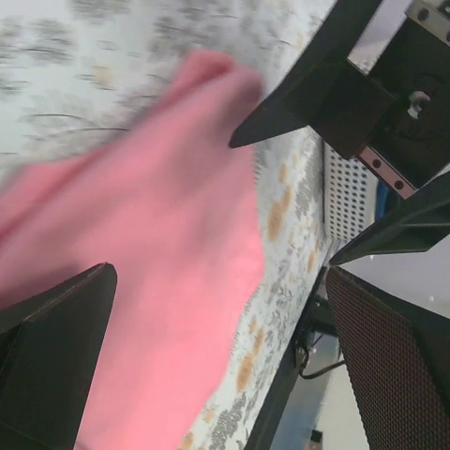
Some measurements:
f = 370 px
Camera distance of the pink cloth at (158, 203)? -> 0.196 m
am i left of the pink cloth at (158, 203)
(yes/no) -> no
